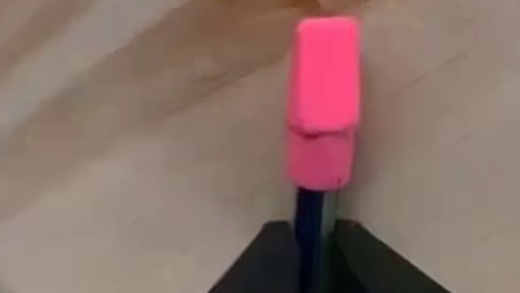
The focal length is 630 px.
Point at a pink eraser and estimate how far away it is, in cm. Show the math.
Position in the image: (322, 103)
Edges: (323, 18), (323, 189)
Span in the image = 189 - 18 = 171 px
Physical span ≈ 2.6 cm
Depth = focal length * physical span / span in the image = 630 * 2.6 / 171 = 9.6 cm
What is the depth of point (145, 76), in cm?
9.7
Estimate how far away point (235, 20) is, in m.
0.09
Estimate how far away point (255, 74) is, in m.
0.10
